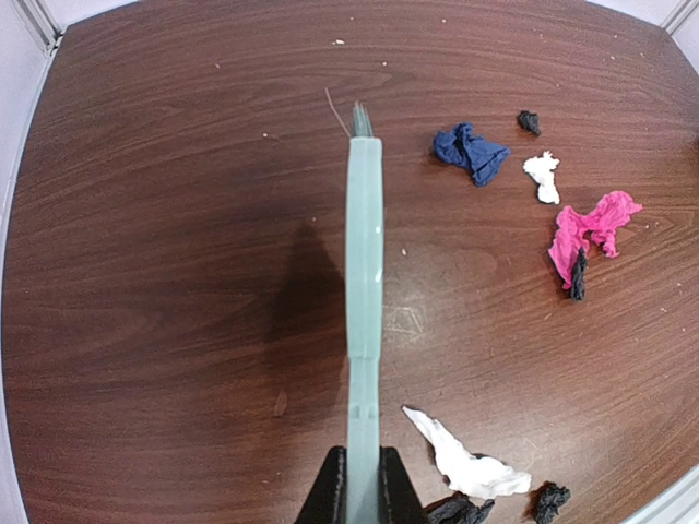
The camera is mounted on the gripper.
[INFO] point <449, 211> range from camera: 288 mm
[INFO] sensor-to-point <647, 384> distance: 264 mm
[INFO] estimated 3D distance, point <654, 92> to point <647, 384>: 442 mm
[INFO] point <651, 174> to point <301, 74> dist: 413 mm
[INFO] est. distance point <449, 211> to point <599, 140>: 227 mm
